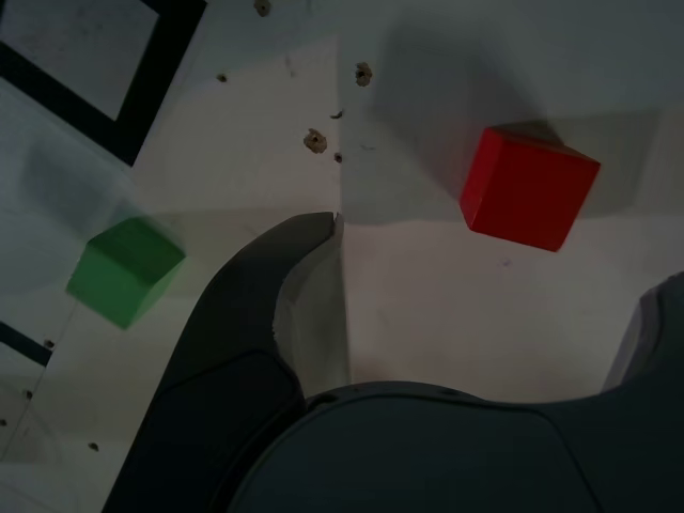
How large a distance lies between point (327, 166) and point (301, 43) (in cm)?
5.8

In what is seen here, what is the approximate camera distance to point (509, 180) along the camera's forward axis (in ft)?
0.54

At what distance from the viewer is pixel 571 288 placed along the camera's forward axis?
223 mm

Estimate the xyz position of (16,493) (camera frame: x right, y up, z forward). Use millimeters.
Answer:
(-304, -222, 390)

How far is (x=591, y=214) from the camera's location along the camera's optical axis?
20.6 centimetres

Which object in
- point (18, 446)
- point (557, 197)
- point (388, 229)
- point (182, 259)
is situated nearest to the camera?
point (557, 197)

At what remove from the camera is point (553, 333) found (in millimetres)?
237

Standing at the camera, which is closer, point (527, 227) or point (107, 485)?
point (527, 227)

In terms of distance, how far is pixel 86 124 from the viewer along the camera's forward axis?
227 millimetres

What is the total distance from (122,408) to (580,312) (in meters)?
0.33

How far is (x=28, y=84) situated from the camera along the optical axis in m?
0.22

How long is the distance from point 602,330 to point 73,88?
0.32 m

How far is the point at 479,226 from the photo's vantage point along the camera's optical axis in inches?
6.89

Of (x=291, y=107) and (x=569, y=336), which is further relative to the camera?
(x=569, y=336)

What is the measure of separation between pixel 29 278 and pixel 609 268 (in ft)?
1.17

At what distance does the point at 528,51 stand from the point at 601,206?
0.08 meters

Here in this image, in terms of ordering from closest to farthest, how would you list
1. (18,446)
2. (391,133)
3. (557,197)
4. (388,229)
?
(557,197) < (391,133) < (388,229) < (18,446)

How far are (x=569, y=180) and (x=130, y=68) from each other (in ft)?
0.70

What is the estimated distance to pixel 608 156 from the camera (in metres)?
0.19

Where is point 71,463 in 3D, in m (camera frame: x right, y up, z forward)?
(-0.233, -0.179, 0.359)

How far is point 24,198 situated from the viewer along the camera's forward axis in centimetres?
25.3

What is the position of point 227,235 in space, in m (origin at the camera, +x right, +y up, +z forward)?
(-0.065, 0.012, 0.242)
